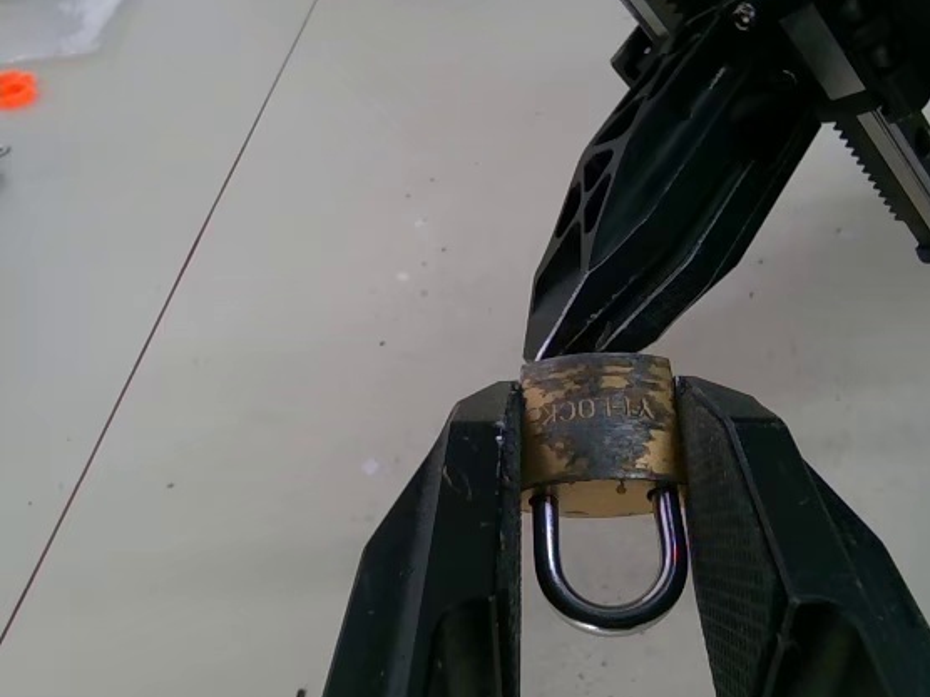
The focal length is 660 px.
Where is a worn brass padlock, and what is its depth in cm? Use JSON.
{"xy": [599, 410], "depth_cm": 9.3}
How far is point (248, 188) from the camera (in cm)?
32.3
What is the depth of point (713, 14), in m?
0.120
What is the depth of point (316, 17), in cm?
46.0
